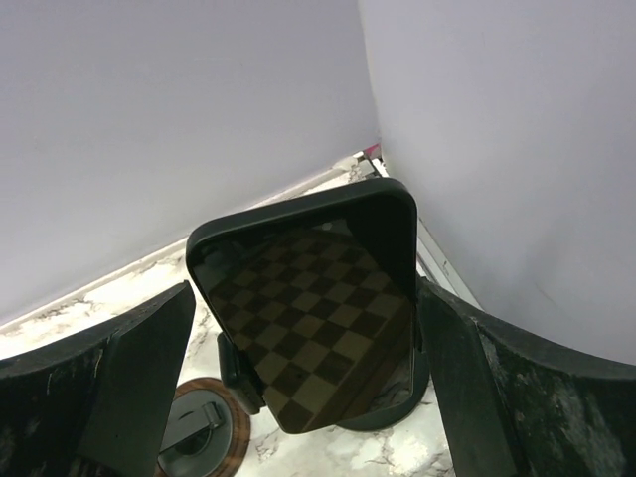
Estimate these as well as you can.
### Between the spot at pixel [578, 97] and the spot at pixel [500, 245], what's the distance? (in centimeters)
14.0 centimeters

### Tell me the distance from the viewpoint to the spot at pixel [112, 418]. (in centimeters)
9.1 centimeters

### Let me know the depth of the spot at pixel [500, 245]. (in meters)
0.280 meters

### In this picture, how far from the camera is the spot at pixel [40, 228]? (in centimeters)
37.5 centimeters

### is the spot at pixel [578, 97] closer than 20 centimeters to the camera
yes

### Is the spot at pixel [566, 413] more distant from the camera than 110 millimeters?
no

